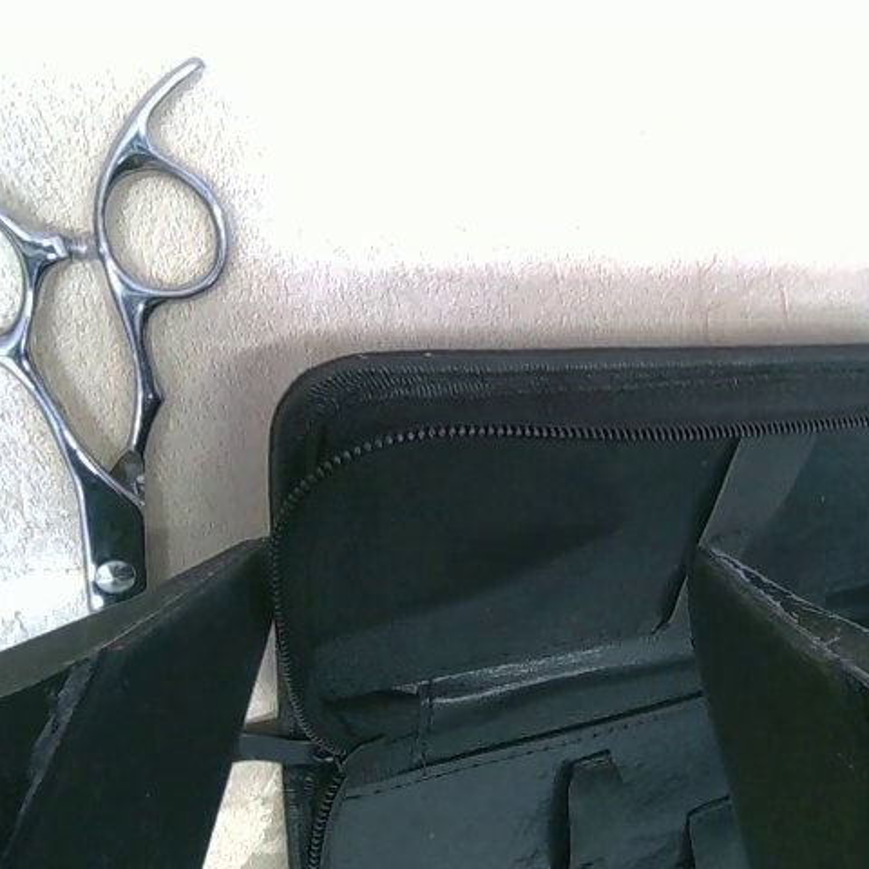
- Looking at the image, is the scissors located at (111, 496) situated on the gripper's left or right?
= left
